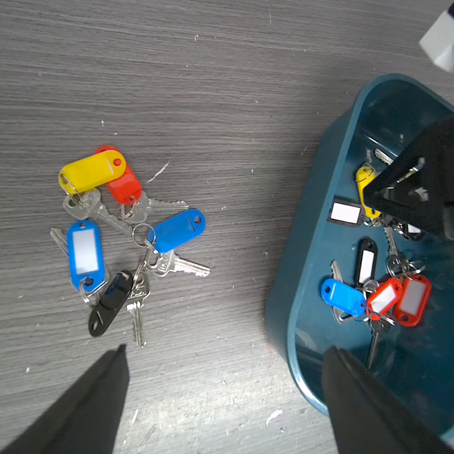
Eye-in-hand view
Q: If you cut the photo in half but wanted to keep the red tag at (417, 287), which half would you keep, left or right?
A: Right.
Q: Would pulling the black-tagged key at (113, 298) to the left bring it closer to the centre of the photo?
A: No.
Q: If the wrist camera were rolled a half turn about its viewing axis before the shot, which side of the black-tagged key at (113, 298) would the red tag at (417, 287) appear on, right or left?
A: Left.
